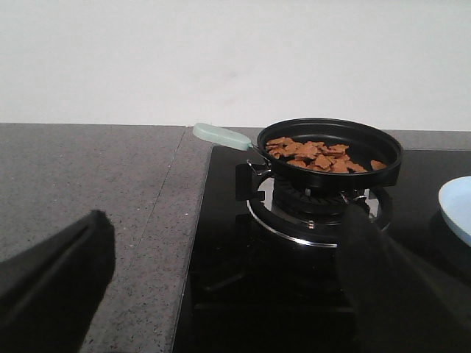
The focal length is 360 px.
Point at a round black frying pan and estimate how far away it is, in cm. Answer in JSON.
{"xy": [370, 143], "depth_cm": 46.7}
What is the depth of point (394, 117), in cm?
70.3
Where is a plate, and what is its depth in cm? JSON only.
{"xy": [455, 193], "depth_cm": 46.9}
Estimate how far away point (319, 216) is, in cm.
41.1
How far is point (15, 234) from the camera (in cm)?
41.5
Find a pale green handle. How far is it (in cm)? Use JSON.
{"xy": [231, 139], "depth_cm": 38.4}
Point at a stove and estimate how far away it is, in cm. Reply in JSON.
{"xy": [263, 292], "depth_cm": 33.8}
